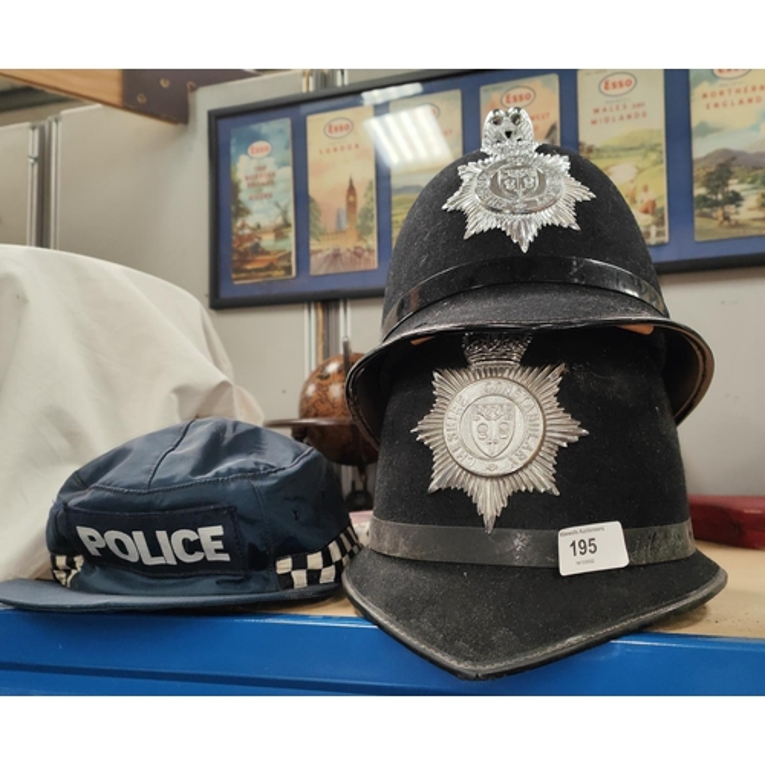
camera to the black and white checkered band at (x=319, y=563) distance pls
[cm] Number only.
71.1
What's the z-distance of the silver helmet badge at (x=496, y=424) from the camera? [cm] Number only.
65.3
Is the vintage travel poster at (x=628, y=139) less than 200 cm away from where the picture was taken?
Yep.
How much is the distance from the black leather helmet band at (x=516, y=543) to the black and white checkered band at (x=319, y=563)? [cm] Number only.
15.1
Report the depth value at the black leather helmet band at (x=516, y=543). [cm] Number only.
63.4
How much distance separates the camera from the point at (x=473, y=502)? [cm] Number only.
65.0
